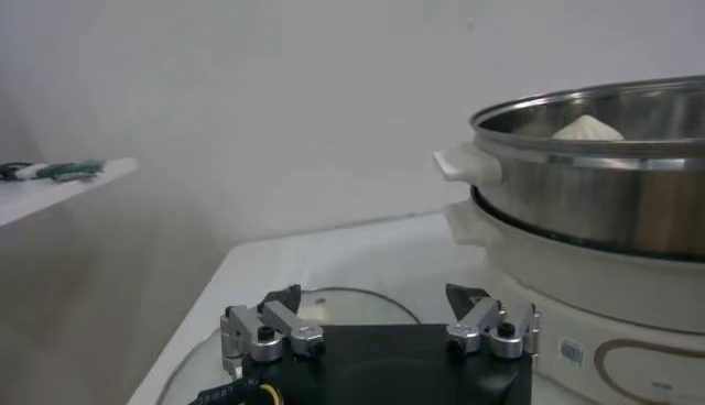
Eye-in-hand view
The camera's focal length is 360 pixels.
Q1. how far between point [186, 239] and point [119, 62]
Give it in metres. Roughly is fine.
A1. 0.34 metres

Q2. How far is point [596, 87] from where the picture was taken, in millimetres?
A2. 422 millimetres

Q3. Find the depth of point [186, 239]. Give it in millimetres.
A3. 722 millimetres

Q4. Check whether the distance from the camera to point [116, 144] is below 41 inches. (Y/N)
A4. Y

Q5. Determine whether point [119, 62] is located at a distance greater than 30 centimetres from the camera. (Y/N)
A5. Y

